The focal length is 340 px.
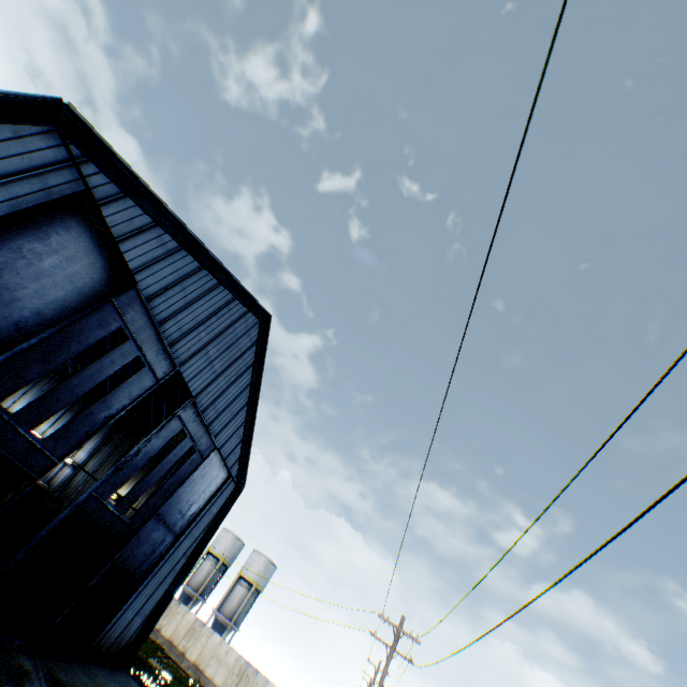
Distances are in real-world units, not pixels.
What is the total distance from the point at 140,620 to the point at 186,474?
943 cm

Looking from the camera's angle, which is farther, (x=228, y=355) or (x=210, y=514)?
(x=210, y=514)

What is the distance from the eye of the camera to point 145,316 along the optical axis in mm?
13742

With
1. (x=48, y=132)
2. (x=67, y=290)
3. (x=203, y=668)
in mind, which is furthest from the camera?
(x=203, y=668)

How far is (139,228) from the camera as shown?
41.1 feet

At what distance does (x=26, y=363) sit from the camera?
10680 mm

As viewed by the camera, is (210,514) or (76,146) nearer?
(76,146)

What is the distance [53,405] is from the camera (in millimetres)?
11781

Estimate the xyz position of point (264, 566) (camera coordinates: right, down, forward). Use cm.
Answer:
(-1046, 2952, 4553)

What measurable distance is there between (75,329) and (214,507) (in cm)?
1613

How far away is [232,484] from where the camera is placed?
24078 mm

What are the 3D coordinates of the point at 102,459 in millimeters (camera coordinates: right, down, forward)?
(-19348, 9351, 27578)

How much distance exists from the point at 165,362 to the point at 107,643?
16.1 metres

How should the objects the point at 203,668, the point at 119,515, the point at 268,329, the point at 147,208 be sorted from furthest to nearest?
the point at 203,668, the point at 268,329, the point at 119,515, the point at 147,208

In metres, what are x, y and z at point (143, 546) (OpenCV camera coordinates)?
(-10.61, 10.78, 18.20)

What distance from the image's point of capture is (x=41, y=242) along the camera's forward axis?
34.6ft

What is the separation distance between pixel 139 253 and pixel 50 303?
3.22 metres

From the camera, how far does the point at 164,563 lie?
20281 mm

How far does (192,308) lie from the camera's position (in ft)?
52.2

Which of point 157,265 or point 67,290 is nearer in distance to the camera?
point 67,290

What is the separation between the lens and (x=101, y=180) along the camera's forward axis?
36.0 ft

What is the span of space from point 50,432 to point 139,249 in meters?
26.9

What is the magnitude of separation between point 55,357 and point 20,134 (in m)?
6.49
